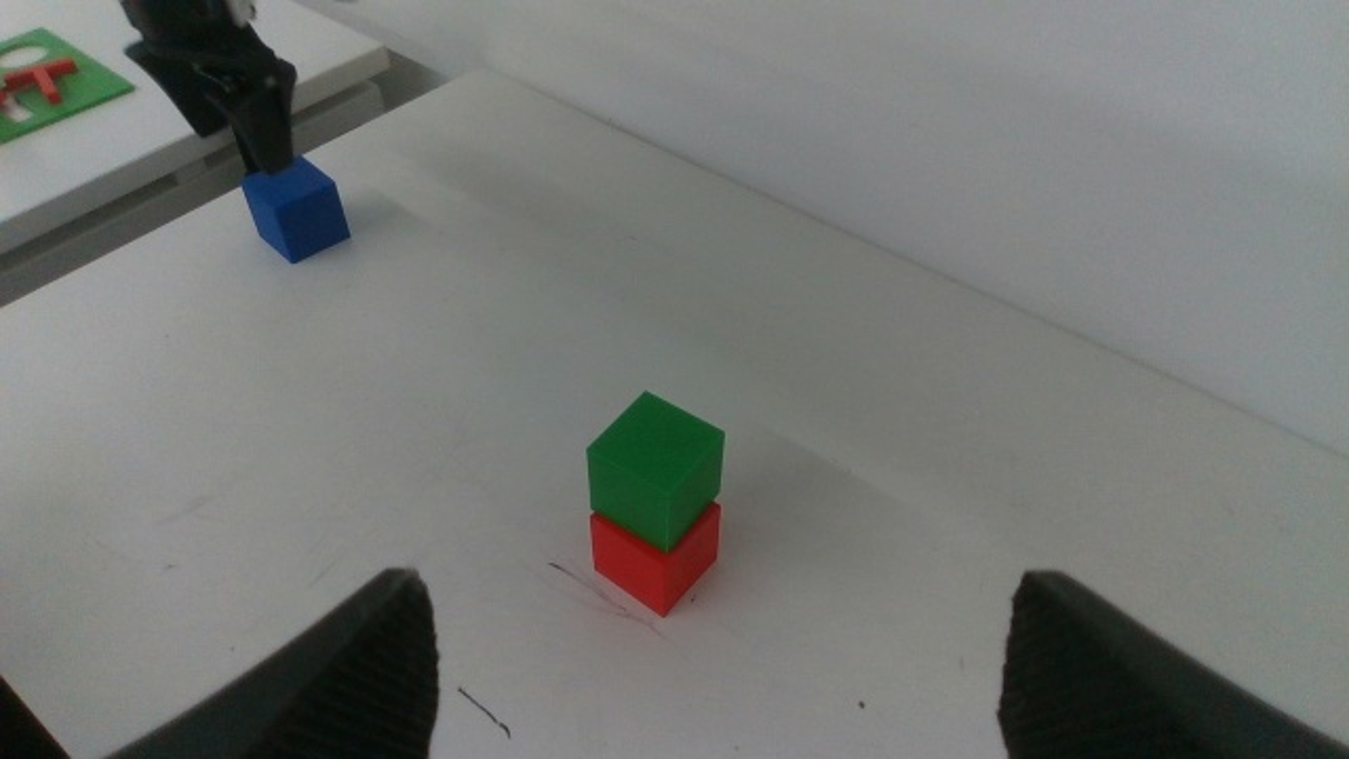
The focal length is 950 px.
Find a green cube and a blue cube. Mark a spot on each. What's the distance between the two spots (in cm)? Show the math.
Green cube: at (654, 456), depth ≈ 45.3 cm
Blue cube: at (291, 197), depth ≈ 69.4 cm
Gap in the image plane ≈ 31.4 cm
Depth gap = 69.4 − 45.3 = 24.1 cm
Distance = √(gap in the image plane² + depth gap²) = √(31.4² + 24.1²) = 39.6 cm
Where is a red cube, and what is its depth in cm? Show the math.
Pixel: (658, 576)
Opposite edges: (594, 568), (716, 557)
Size in the image = √((716 − 594)² + (568 − 557)²) = 122 px
Physical size ≈ 6.7 cm
Depth = focal length × physical size ÷ size in the image = 950 × 6.7 ÷ 122 = 52.2 cm
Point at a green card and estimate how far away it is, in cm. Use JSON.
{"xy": [34, 49], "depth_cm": 92.6}
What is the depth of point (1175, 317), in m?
0.630
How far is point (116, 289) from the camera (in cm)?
70.3
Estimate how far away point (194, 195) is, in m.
0.862
